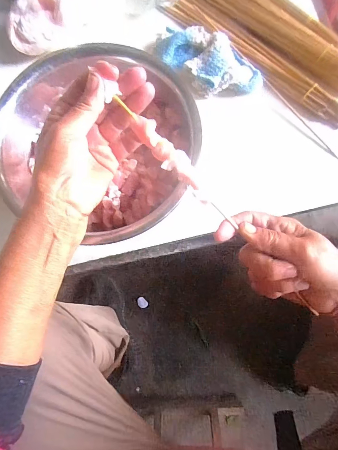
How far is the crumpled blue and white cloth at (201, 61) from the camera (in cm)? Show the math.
Opposite edges: (167, 26), (239, 96)
Physical span ≈ 13.7 cm
Apparent span = √((239 - 167)² + (96 - 26)²) = 100 px
Focal length ≈ 290 px
Distance = focal length · physical span / apparent span = 290 · 13.7 / 100 = 39.7 cm
